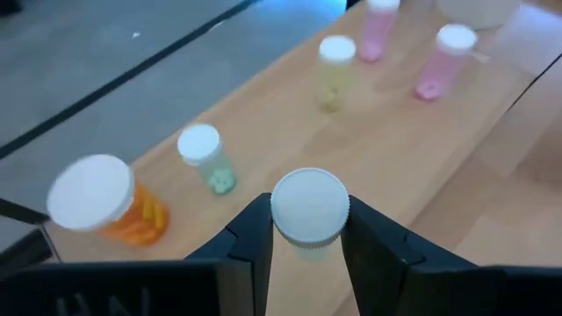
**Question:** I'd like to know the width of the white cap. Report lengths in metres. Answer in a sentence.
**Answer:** The white cap is approximately 0.03 metres in width.

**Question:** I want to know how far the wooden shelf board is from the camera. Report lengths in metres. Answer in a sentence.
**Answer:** In camera coordinates, the wooden shelf board has a depth of 0.25 metres.

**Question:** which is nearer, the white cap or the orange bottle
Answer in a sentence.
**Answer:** Between the orange bottle and the white cap, the nearer to the camera turns out to be the white cap.

